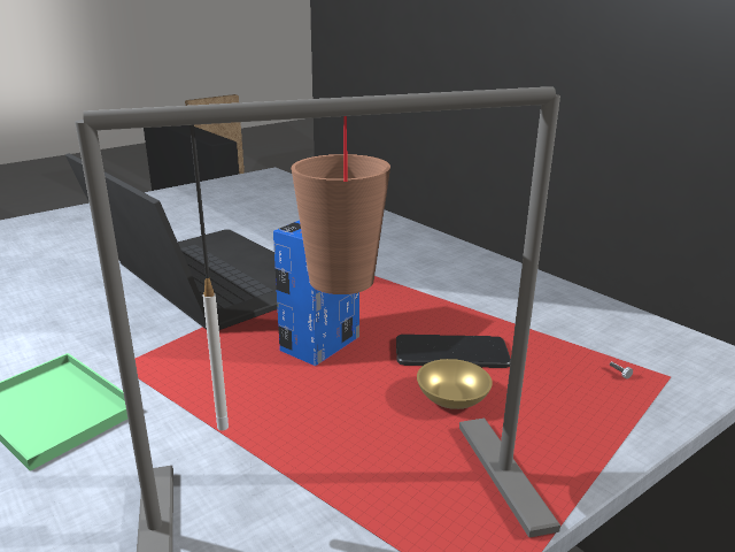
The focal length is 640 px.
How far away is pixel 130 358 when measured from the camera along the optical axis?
49.1 cm

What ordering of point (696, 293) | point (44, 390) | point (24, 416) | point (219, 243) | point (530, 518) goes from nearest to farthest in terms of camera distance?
point (530, 518), point (24, 416), point (44, 390), point (696, 293), point (219, 243)

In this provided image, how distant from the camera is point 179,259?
83.5 cm

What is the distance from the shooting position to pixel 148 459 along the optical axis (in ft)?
1.75

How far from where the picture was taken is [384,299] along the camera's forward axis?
1.02 m

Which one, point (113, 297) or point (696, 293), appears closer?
point (113, 297)

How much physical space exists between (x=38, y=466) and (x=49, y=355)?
9.27 inches

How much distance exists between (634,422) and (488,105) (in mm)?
443

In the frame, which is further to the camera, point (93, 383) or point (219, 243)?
point (219, 243)

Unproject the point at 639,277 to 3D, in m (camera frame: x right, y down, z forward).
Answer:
(0.470, 0.003, 1.142)

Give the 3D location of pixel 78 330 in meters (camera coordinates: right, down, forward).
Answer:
(-0.425, 0.080, 0.914)

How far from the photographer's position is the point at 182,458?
67.0cm

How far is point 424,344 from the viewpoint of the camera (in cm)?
87.6

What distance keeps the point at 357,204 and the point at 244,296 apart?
536mm

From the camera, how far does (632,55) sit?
105.1 cm

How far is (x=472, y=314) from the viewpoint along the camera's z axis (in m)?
0.97

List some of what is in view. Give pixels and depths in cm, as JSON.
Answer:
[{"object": "phone", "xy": [453, 349], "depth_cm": 86.6}, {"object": "bowl", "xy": [454, 383], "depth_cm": 79.7}, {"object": "laptop", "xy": [168, 268], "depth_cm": 90.1}, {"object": "tray", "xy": [48, 409], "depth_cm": 73.6}]

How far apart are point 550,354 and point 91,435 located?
1.919ft
